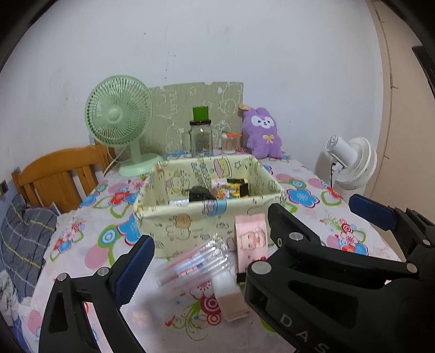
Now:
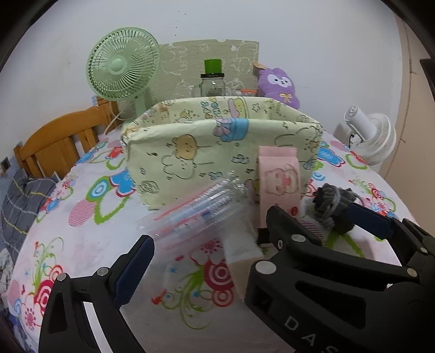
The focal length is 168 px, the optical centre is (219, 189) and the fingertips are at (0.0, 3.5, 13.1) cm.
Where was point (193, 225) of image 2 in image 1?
[191, 273]
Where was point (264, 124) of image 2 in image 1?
[238, 203]
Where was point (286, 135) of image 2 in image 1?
[255, 207]
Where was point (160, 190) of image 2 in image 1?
[165, 247]
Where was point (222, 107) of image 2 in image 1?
[209, 167]
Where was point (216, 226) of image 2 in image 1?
[207, 273]
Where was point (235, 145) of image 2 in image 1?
[217, 217]
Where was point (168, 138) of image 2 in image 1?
[170, 215]
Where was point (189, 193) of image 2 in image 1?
[187, 249]
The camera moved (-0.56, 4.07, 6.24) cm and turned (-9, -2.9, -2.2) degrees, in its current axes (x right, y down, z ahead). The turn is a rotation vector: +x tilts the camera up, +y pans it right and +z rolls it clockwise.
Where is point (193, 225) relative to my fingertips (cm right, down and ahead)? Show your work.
In image 1: (191, 273)
Lens distortion: too large to triangulate
Estimated depth ≈ 13.6 cm
Right of the camera = (x − centre x) × depth / focal length = (193 − 219) × 13.6 / 168 = -2.1 cm
Down from the camera = (y − centre y) × depth / focal length = (225 − 189) × 13.6 / 168 = 2.9 cm
From the fingertips = (right, down, depth) − fingertips = (-2.1, 2.9, 13.6) − (0.0, 3.5, 13.1) = (-2.1, -0.6, 0.5) cm
If I closed now, would that point be between the fingertips? maybe
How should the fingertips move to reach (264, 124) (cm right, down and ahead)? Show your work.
In image 1: (238, 203)
Lens distortion: too large to triangulate
Estimated depth ≈ 12.9 cm
Right of the camera ≈ 3.8 cm
Down from the camera ≈ -5.4 cm
From the fingertips = (right, down, depth) − fingertips = (3.8, -5.4, 12.9) − (0.0, 3.5, 13.1) = (3.8, -8.9, -0.2) cm
If I closed now, would that point be between the fingertips? no
